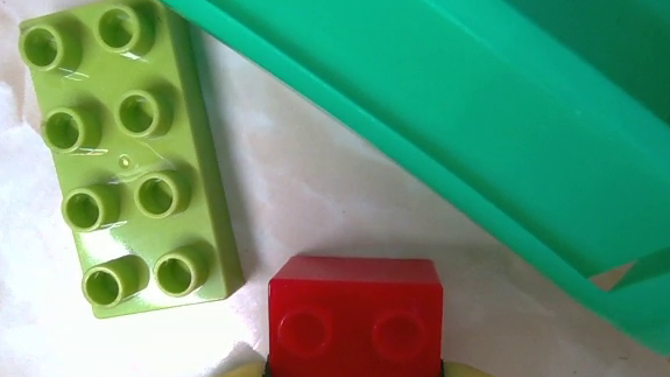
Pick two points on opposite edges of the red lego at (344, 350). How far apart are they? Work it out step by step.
Physical size ≈ 3.0 cm
Edges: (271, 348), (440, 354)
Apparent size = √((440 − 271)² + (354 − 348)²) = 169 px
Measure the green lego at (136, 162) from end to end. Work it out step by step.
Physical size ≈ 6.2 cm
Edges: (95, 4), (173, 305)
Apparent size = √((173 − 95)² + (305 − 4)²) = 311 px
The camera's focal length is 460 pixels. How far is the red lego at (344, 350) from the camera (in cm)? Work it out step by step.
Distance = focal length × physical size ÷ apparent size = 460 × 3.0 ÷ 169 = 8.2 cm
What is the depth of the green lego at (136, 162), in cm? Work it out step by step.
Distance = focal length × physical size ÷ apparent size = 460 × 6.2 ÷ 311 = 9.2 cm
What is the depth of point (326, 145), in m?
0.098
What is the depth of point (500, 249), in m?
0.098
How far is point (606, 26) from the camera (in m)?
0.086
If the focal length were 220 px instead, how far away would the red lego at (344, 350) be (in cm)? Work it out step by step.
Distance = focal length × physical size ÷ apparent size = 220 × 3.0 ÷ 169 = 3.9 cm
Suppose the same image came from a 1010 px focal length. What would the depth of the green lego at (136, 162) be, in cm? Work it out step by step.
Distance = focal length × physical size ÷ apparent size = 1010 × 6.2 ÷ 311 = 20.1 cm
